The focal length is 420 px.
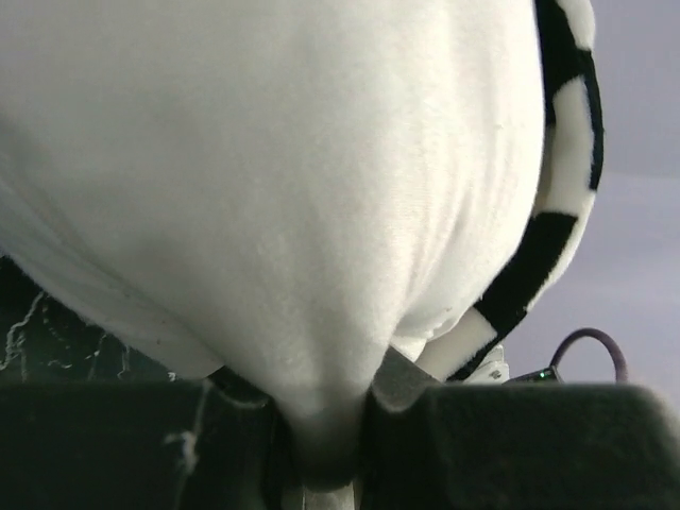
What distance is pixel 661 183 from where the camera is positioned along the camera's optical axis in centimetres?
79.2

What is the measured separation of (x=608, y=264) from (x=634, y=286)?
58mm

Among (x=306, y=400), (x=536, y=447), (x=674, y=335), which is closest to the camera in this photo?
(x=536, y=447)

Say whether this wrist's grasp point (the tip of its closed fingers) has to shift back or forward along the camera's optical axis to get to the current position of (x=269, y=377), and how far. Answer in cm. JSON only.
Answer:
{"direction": "back", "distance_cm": 7.0}

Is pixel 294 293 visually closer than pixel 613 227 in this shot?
Yes

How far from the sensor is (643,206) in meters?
0.79

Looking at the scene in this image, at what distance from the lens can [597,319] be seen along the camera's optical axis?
75.4cm

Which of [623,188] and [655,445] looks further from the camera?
[623,188]

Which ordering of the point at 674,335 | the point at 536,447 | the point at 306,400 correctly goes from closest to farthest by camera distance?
the point at 536,447, the point at 306,400, the point at 674,335

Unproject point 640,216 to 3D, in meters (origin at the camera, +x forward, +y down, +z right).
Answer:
(0.784, -0.079, 0.587)

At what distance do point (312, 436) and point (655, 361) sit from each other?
860 mm

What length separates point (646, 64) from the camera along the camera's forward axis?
1.911 ft

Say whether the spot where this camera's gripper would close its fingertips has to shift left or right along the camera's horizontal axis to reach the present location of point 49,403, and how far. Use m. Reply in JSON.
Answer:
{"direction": "left", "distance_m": 0.021}

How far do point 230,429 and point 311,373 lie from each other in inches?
1.22

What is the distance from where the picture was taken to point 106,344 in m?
0.24

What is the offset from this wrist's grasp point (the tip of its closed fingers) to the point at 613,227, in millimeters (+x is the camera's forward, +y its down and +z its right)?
(641, -76, 542)

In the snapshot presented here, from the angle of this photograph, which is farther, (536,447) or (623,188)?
(623,188)

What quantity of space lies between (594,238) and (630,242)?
6.1 cm

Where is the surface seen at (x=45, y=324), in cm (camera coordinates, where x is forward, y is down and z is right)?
(20.0, 3.2, -13.9)

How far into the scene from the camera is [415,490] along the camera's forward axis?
37mm

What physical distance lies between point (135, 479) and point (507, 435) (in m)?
0.03

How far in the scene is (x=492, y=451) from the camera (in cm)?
3.0

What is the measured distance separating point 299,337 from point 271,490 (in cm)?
2.7

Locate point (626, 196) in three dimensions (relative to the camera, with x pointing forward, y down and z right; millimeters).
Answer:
(800, -120, 572)

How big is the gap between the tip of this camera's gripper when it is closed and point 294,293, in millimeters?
70

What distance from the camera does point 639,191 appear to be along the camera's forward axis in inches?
31.37

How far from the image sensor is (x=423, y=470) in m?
0.03
